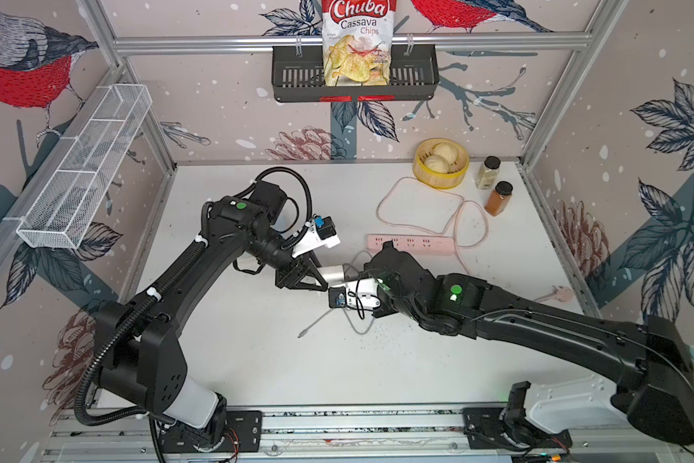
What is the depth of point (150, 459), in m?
0.72
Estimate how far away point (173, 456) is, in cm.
72.7
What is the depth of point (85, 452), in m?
0.73
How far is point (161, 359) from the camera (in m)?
0.42
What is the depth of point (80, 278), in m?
0.84
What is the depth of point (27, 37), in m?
0.71
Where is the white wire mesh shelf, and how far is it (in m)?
(63, 206), 0.726 m
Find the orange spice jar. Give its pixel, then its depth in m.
(496, 203), 1.055 m
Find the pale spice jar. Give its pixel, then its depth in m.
(486, 178), 1.118 m
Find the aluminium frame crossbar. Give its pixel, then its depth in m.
(479, 43), 0.938 m
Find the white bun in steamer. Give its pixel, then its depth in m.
(443, 155), 1.173 m
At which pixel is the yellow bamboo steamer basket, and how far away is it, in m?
(441, 164), 1.128 m
